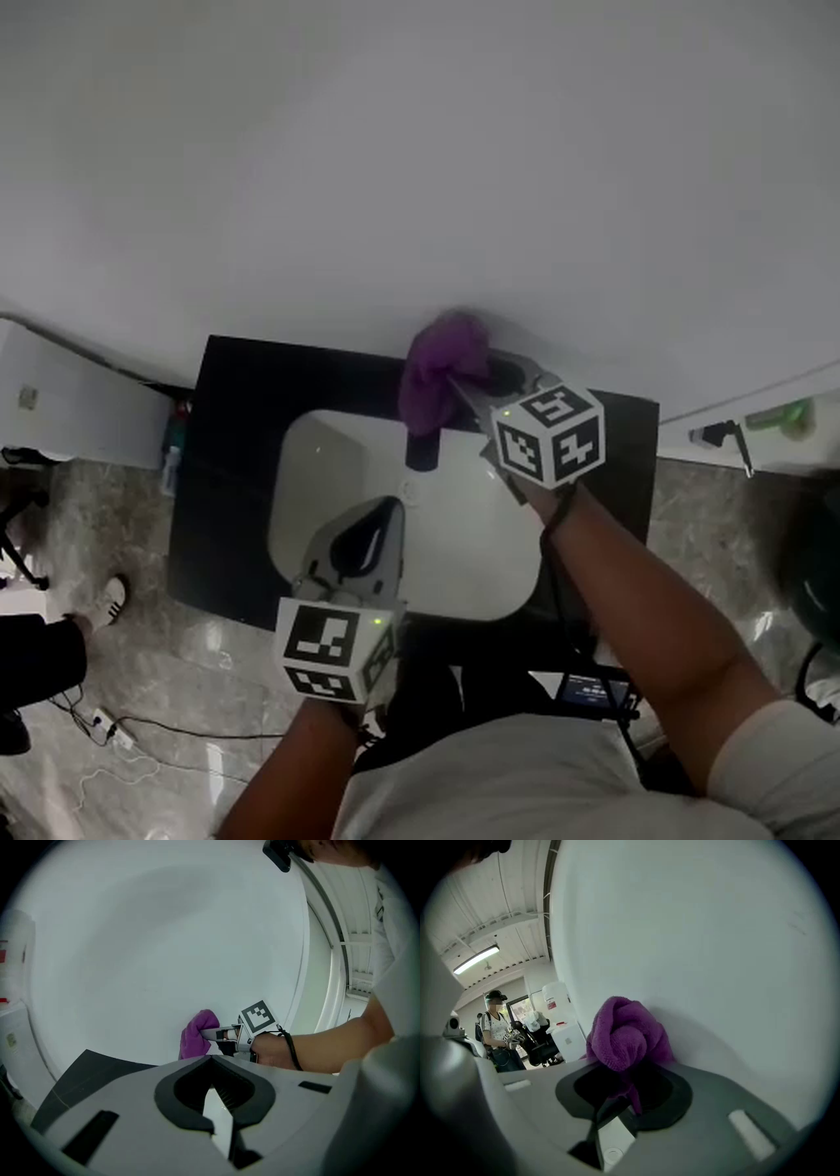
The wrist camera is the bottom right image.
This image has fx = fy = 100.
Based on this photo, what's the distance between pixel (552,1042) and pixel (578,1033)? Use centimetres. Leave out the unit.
149

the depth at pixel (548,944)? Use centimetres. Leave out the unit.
198

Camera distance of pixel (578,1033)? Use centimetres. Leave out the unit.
93

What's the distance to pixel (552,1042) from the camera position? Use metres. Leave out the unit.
1.73

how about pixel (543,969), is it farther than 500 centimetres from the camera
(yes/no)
no

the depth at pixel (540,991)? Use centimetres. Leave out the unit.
246

